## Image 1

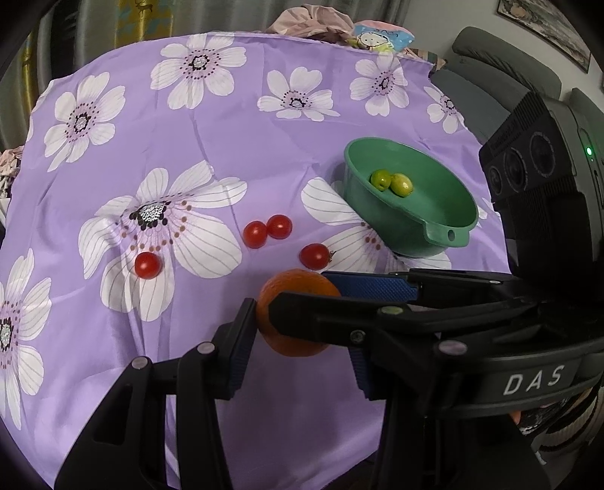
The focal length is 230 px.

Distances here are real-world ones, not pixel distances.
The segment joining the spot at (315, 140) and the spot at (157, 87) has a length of 412 mm.
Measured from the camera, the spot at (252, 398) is 155 mm away.
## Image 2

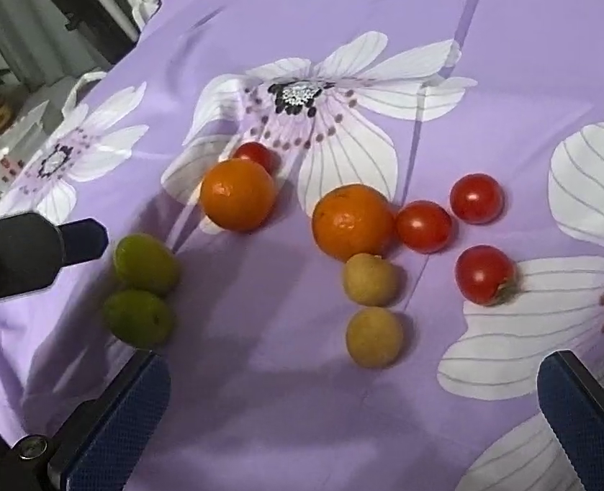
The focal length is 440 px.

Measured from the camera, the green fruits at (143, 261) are 249 mm away.
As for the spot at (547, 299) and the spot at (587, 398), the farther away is the spot at (547, 299).
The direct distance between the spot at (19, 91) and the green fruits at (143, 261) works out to 2443 mm.
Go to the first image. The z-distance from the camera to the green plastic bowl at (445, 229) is 206 mm.
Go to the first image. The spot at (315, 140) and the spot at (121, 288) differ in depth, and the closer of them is the spot at (121, 288).
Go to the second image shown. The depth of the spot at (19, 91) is 1989 mm.
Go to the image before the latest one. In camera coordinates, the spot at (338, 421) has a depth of 150 mm.
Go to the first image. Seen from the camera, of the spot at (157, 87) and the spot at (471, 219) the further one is the spot at (157, 87).
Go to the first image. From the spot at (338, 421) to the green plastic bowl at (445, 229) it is 208 mm.
